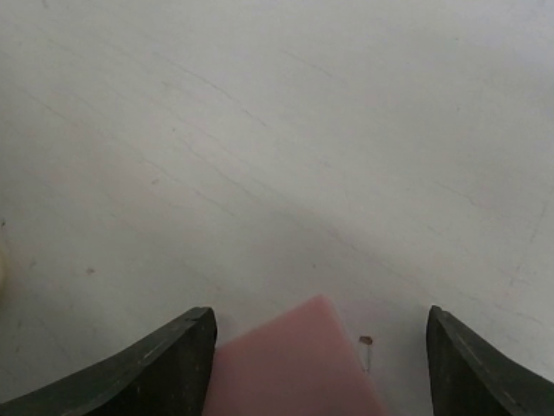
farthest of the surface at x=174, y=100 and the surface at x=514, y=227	the surface at x=174, y=100
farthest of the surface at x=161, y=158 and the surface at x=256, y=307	the surface at x=161, y=158
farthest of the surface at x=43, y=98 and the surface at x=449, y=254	the surface at x=43, y=98
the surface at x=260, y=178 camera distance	6.8 inches
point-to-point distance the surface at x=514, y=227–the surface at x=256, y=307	3.0 inches
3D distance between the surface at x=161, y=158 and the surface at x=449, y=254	3.7 inches
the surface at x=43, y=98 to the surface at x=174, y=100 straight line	1.9 inches
